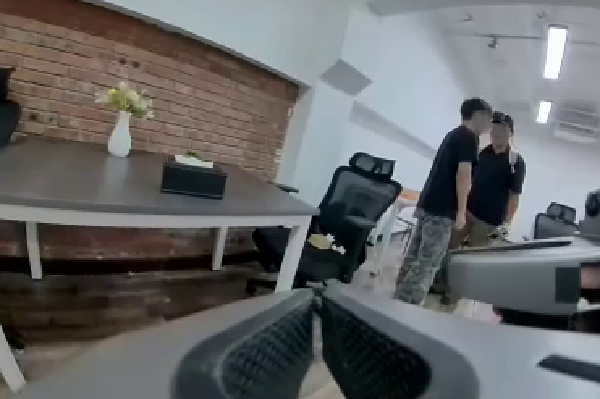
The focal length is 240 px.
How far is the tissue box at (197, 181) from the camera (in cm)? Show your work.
Real size ≈ 20.8 cm
Edges: (162, 176), (226, 185)
Size in the image = √((226 − 162)² + (185 − 176)²) = 65 px
Distance = focal length × real size / size in the image = 240 × 20.8 / 65 = 76.8 cm
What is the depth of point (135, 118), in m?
1.089
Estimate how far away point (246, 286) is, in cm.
145.3
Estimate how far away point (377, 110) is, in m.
2.258
